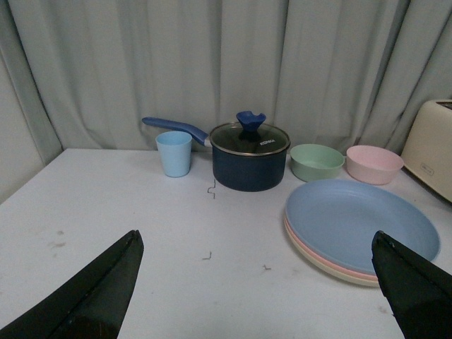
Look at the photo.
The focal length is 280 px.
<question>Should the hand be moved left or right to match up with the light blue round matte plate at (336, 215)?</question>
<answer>right</answer>
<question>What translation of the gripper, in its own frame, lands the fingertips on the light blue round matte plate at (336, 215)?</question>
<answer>right by 190 mm / down by 248 mm / forward by 321 mm</answer>
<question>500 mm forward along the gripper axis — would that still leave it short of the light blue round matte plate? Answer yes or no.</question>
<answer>no</answer>
